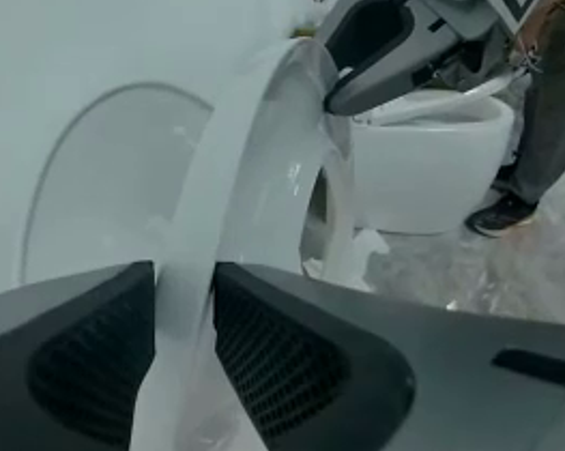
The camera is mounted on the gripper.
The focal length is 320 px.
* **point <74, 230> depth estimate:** 19.1 centimetres.
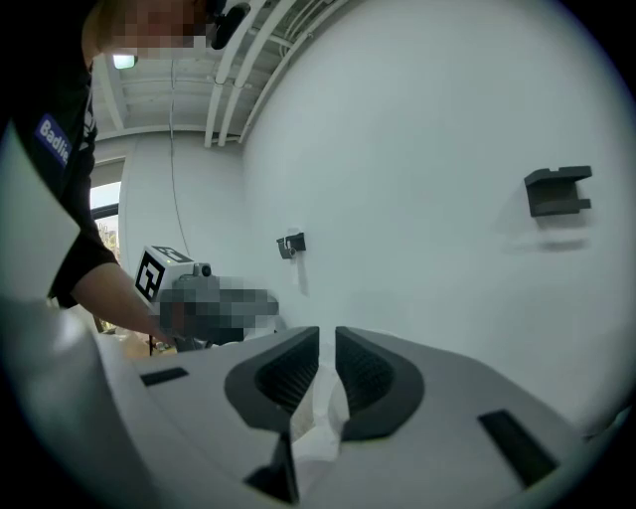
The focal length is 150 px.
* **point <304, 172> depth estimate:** 81.9 centimetres.
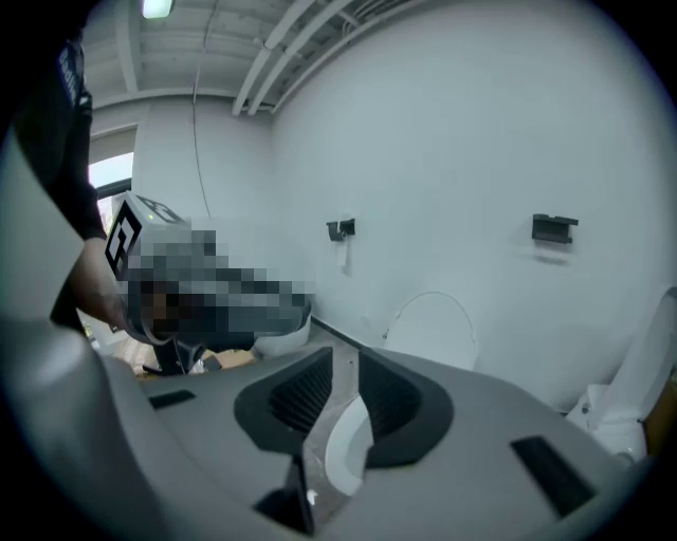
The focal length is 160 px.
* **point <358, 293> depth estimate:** 121.3 centimetres.
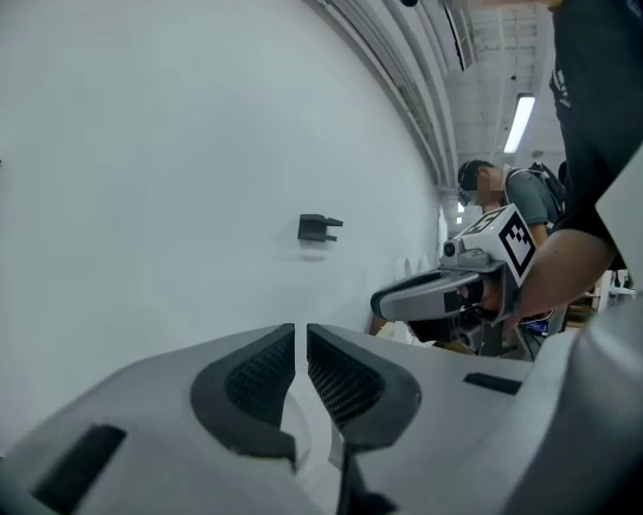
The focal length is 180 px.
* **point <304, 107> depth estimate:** 63.9 centimetres.
